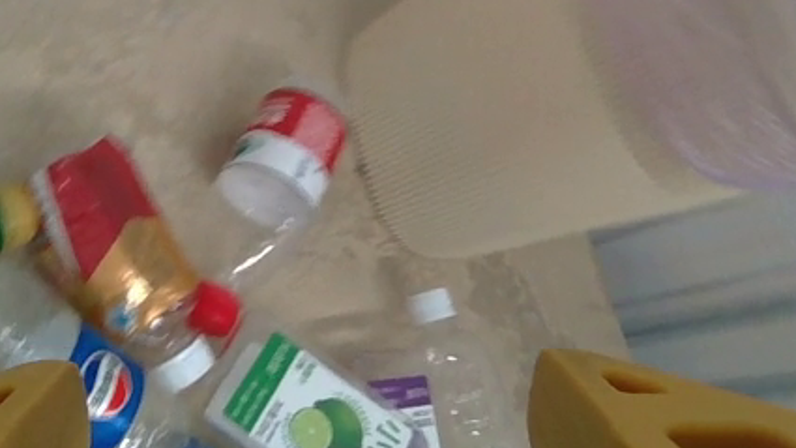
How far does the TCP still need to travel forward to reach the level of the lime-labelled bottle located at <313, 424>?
Around 199 mm to go.
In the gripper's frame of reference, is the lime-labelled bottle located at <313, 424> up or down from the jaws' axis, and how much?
Move the gripper 235 mm down.
